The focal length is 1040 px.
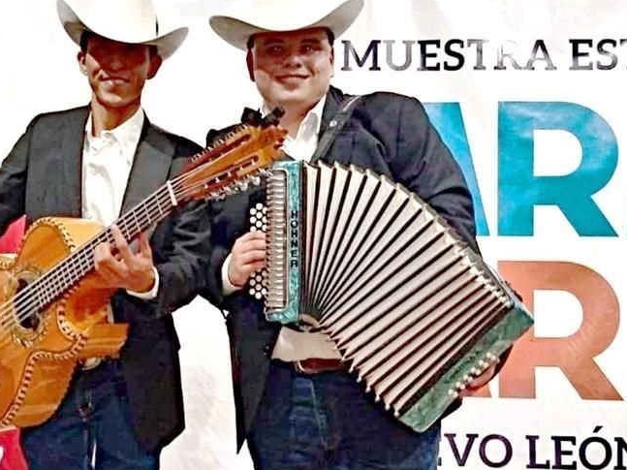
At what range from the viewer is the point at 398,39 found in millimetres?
2043

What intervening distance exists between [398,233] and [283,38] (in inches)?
18.6

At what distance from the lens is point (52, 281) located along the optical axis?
6.36 feet

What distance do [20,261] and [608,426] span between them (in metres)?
1.15

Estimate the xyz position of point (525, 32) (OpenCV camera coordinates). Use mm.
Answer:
(408, -390, 2029)

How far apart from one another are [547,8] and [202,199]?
76 centimetres

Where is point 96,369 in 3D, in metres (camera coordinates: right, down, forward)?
(-0.42, 0.26, 1.99)

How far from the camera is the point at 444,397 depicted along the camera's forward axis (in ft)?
6.00

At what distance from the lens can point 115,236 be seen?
1.94 metres

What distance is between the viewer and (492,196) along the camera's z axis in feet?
6.58

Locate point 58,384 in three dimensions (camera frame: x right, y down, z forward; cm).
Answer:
(-49, 29, 198)

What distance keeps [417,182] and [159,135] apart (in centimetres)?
51

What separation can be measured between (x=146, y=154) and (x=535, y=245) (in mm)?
763

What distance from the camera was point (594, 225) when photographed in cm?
199

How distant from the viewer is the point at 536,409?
1.97 meters

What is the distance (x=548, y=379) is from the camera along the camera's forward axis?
197cm

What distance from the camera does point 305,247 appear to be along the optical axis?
181cm

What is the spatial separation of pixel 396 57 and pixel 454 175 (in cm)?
26
